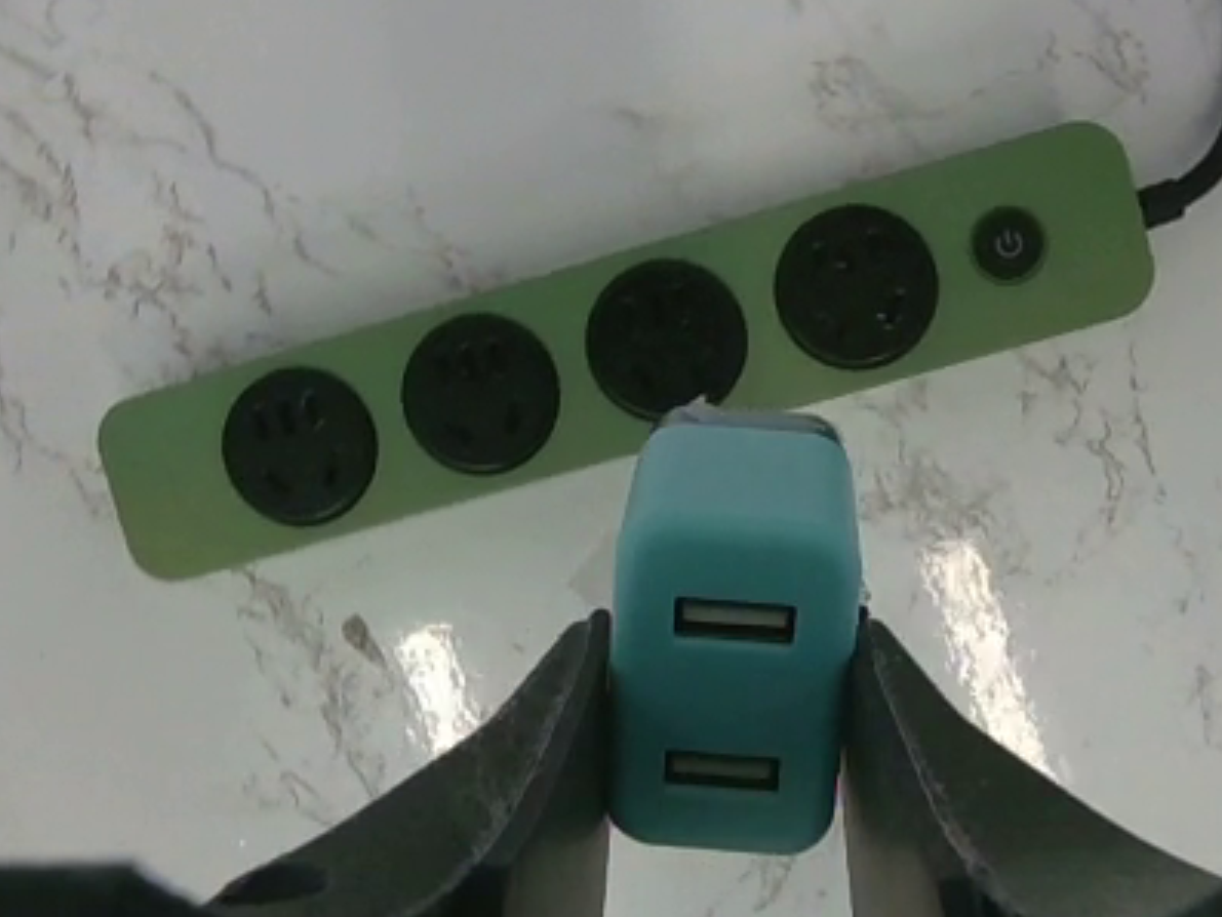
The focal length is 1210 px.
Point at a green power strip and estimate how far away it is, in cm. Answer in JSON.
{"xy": [626, 349], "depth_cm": 27.6}
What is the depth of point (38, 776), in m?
0.32
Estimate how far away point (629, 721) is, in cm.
10.8
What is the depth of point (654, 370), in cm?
27.7
